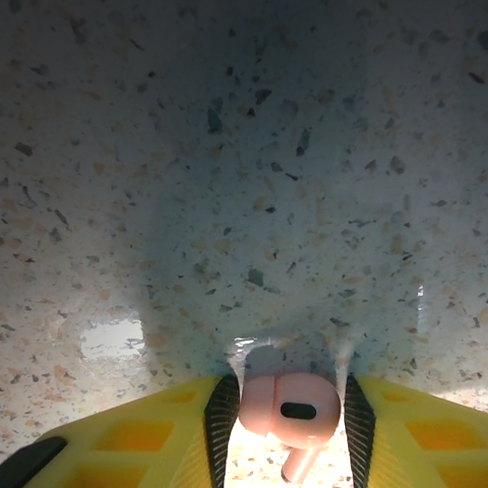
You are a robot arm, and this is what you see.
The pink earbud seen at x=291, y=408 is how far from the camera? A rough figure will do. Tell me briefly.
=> Roughly 3 inches from the viewpoint.
